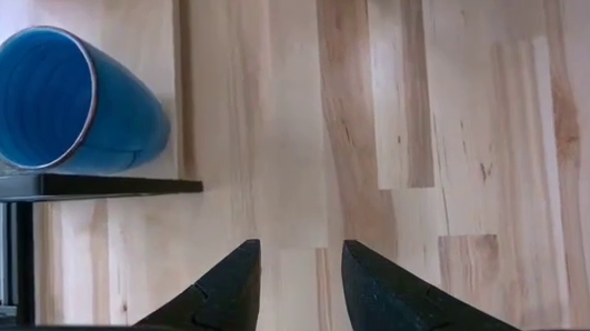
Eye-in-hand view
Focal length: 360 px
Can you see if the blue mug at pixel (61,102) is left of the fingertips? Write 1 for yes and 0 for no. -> 1
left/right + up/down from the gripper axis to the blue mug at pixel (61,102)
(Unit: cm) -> Left 16.6 cm; up 2.9 cm.
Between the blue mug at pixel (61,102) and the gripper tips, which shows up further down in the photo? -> The gripper tips.
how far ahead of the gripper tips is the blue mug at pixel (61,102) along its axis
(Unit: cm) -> 17.1 cm.
